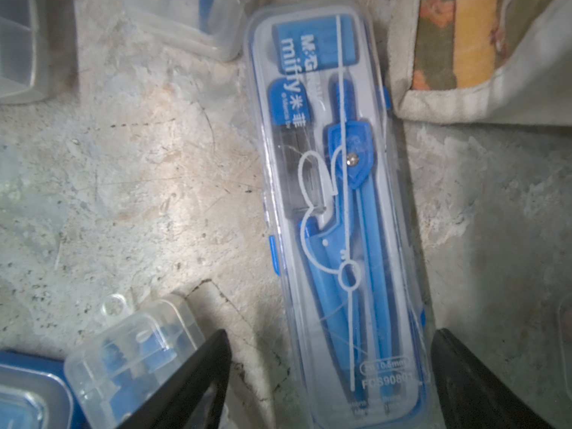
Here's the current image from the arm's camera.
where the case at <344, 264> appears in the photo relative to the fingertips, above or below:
Above.
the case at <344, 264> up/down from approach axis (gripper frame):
Up 23 millimetres.
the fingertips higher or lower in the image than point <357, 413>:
Higher.
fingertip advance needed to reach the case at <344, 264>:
16 millimetres.
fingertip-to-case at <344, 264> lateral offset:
Right 7 millimetres.
